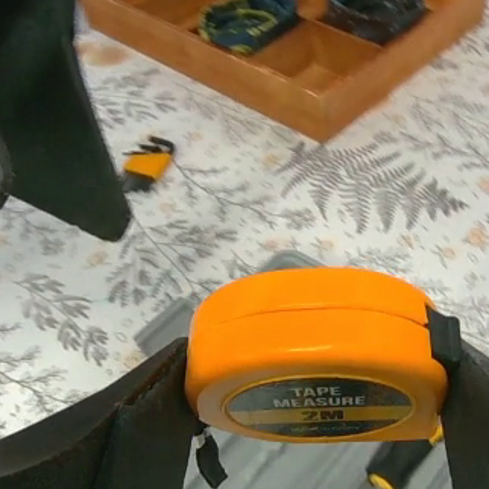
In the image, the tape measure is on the right.
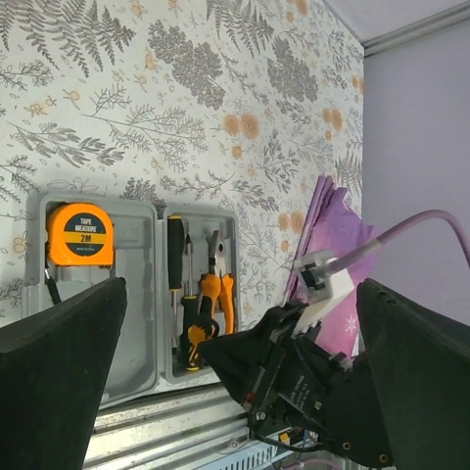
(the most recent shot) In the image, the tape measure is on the left.
